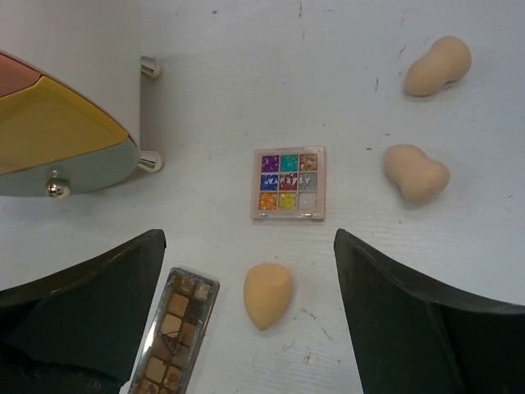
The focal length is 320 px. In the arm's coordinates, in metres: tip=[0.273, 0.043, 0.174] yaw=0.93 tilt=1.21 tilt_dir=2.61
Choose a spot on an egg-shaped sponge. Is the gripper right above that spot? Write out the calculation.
Egg-shaped sponge: pixel (268, 294)
Going straight down, the gripper lands at: (304, 270)
Offset right in the image: about -0.025 m
Offset up in the image: about -0.022 m
Image right, in the arm's axes = (cos(yaw), sin(yaw)) = (cos(0.93), sin(0.93)) = (0.598, 0.802)
Image up, in the arm's axes = (-sin(yaw), cos(yaw)) = (-0.802, 0.598)
Move = offset right * image right + offset up * image up = -0.025 * (0.598, 0.802) + (-0.022) * (-0.802, 0.598) = (0.003, -0.033) m
New position = tip + move = (0.273, 0.043) + (0.003, -0.033) = (0.276, 0.010) m
Distance to move = sqrt(0.003^2 + (-0.033)^2) = 0.033 m
Lined up (within 0.02 m)? 0.033 >= 0.02, so no
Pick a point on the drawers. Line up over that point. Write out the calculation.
Drawers: pixel (61, 123)
Going straight down, the gripper lands at: (304, 270)
Offset right in the image: about -0.153 m
Offset up in the image: about 0.094 m
Image right, in the arm's axes = (cos(yaw), sin(yaw)) = (cos(0.93), sin(0.93)) = (0.598, 0.802)
Image up, in the arm's axes = (-sin(yaw), cos(yaw)) = (-0.802, 0.598)
Move = offset right * image right + offset up * image up = -0.153 * (0.598, 0.802) + 0.094 * (-0.802, 0.598) = (-0.167, -0.066) m
New position = tip + move = (0.273, 0.043) + (-0.167, -0.066) = (0.106, -0.023) m
Distance to move = sqrt((-0.167)^2 + (-0.066)^2) = 0.180 m
Lined up already (within 0.02 m)? 0.180 >= 0.02, so no
